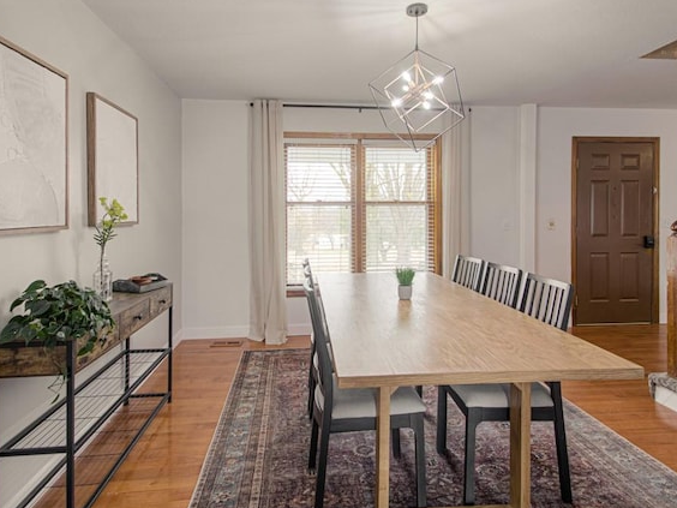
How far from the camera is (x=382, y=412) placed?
172cm

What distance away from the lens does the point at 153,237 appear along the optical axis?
12.7 ft

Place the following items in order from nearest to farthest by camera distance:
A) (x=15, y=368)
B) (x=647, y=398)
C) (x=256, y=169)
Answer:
(x=15, y=368), (x=647, y=398), (x=256, y=169)

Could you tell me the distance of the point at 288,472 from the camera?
7.55ft

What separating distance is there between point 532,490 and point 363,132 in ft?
12.2

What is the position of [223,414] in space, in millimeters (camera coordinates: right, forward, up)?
(-698, 2980, -979)

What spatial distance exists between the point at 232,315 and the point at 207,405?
188 cm

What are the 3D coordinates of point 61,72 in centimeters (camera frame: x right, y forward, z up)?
(-133, 232, 87)

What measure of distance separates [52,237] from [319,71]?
241cm

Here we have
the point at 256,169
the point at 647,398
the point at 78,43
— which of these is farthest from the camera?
the point at 256,169

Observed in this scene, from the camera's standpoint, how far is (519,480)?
1833 mm

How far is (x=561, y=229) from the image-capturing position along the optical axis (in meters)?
5.15

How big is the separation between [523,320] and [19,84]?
236cm

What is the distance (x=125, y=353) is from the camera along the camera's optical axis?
9.82 ft

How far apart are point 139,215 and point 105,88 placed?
0.96 metres

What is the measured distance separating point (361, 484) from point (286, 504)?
0.35m

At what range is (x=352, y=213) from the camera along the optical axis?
505 centimetres

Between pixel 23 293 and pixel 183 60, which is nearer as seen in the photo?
pixel 23 293

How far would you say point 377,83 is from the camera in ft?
13.8

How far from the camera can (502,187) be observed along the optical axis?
5.13 metres

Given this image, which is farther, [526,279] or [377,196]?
[377,196]

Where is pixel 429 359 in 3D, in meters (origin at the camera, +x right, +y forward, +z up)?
(0.30, 1.60, -0.35)

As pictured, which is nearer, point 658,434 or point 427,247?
point 658,434
